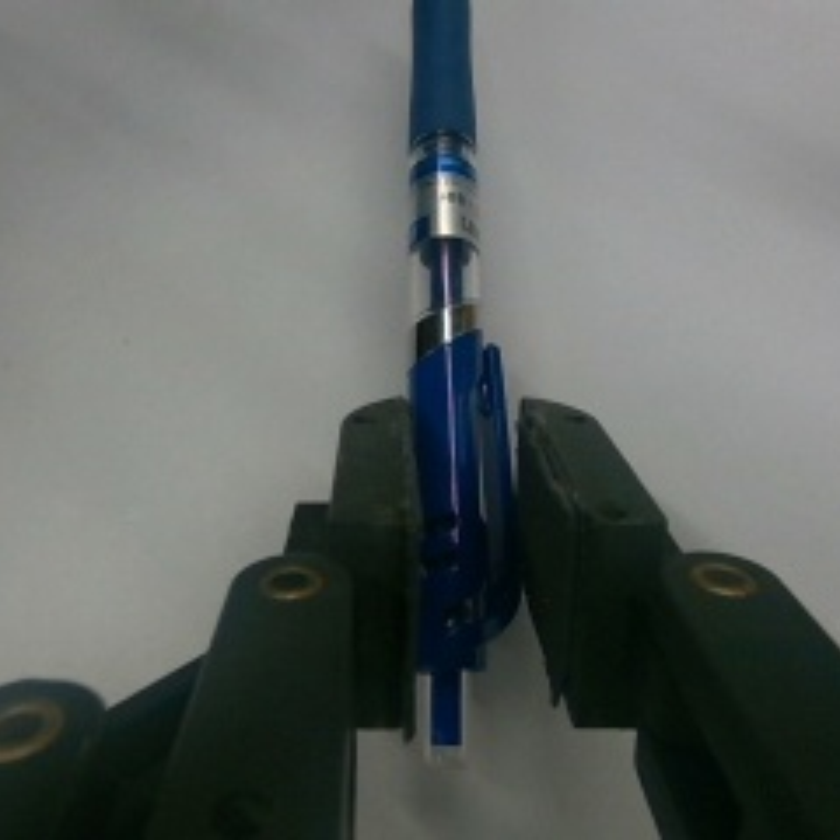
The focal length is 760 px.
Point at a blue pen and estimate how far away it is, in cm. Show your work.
Location: (456, 397)
Endpoints: (410, 380), (501, 378)
Size in the image = sqrt((501 - 410)^2 + (380 - 378)^2) = 91 px
True size ≈ 1.2 cm
Depth = focal length * true size / size in the image = 760 * 1.2 / 91 = 10.0 cm
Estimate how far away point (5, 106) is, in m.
0.16
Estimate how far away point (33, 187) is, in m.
0.15
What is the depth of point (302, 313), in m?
0.14
